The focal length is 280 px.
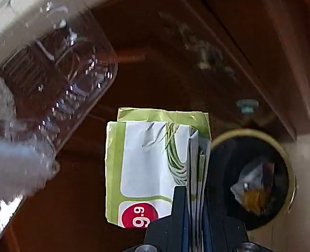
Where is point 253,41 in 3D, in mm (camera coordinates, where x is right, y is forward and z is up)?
(112, 306, 98)

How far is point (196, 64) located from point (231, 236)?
28.8 centimetres

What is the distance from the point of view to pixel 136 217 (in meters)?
0.118

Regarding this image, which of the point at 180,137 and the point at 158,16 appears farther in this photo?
the point at 158,16

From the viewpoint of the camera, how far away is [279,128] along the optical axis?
2.073ft

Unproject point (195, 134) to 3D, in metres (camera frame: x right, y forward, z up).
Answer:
(0.017, 0.117, -0.004)

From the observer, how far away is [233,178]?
813 millimetres

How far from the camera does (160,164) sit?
119 mm

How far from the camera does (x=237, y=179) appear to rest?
0.823 m

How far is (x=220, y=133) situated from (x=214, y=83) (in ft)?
0.982

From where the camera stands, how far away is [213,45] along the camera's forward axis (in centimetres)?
29.9

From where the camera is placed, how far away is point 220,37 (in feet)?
0.936

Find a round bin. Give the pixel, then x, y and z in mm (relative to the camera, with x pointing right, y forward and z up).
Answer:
[253,179], at (288, 797, -159)

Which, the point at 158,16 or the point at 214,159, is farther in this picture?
the point at 214,159

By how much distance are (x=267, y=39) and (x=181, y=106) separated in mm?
233

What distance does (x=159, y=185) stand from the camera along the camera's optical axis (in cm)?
11.8

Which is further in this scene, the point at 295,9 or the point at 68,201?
the point at 68,201

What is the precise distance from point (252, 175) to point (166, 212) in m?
0.749
